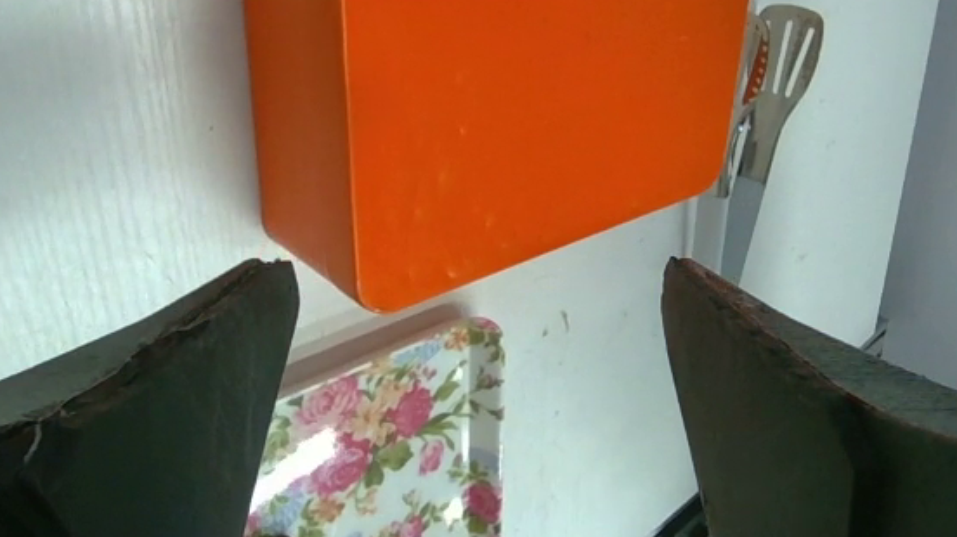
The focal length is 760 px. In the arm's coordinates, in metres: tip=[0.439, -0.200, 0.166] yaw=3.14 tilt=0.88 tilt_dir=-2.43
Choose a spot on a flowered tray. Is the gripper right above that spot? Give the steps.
Flowered tray: pixel (380, 466)
Where the gripper would land: (184, 119)
Error right in the image: about 0.066 m
Error up in the image: about -0.181 m
Image right, in the arm's axes = (cos(yaw), sin(yaw)) = (cos(3.14), sin(3.14)) = (-1.000, 0.002)
Image up, in the arm's axes = (-sin(yaw), cos(yaw)) = (-0.002, -1.000)
Move = error right * image right + error up * image up = 0.066 * (-1.000, 0.002) + (-0.181) * (-0.002, -1.000) = (-0.066, 0.181) m
New position = tip + move = (0.439, -0.200) + (-0.066, 0.181) = (0.373, -0.019) m
Distance to move = sqrt((-0.066)^2 + 0.181^2) = 0.193 m
Lined up (within 0.02 m)? 0.193 >= 0.02, so no
